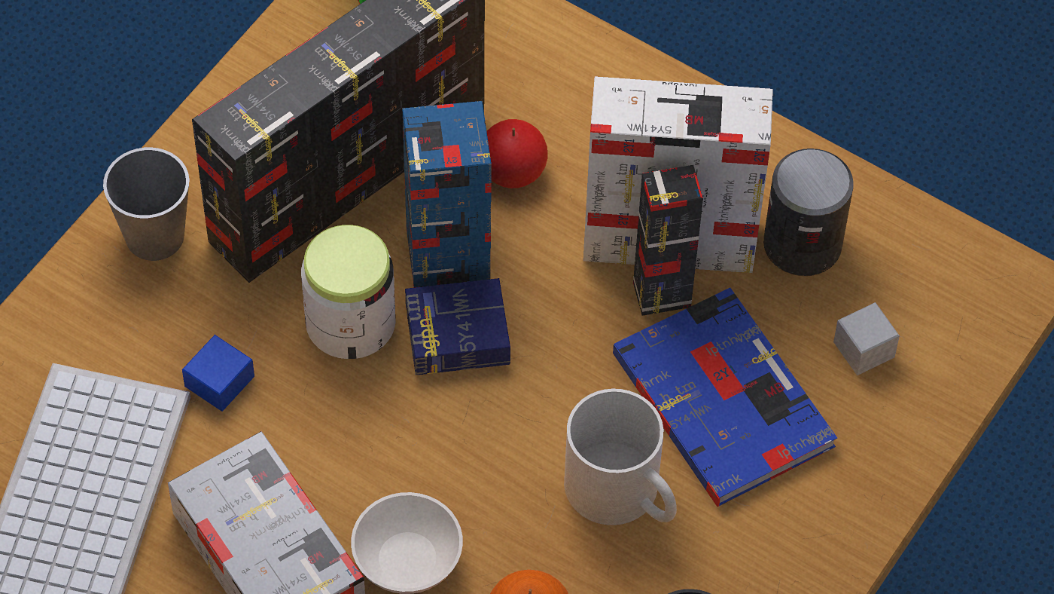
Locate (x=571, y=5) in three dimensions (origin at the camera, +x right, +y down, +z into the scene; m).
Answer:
(0.044, -0.288, 3.016)

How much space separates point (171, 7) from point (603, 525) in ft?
4.85

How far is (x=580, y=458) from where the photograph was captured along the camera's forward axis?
2.63m

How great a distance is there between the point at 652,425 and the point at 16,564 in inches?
22.43

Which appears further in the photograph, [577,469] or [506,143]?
[506,143]

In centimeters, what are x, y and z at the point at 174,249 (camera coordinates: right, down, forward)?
(-33.0, -4.5, 284.4)

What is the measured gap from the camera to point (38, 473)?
2706 millimetres

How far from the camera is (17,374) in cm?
278.0

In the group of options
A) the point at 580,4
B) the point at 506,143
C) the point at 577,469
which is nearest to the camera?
the point at 577,469

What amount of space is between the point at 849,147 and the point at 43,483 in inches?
57.84

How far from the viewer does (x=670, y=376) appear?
2.77 metres

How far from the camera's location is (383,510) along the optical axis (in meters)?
2.68

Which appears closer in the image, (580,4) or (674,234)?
(674,234)

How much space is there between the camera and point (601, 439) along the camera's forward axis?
2.74 meters

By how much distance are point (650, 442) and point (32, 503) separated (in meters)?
0.55

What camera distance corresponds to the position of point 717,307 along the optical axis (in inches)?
110.62

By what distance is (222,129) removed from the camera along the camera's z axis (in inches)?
105.75
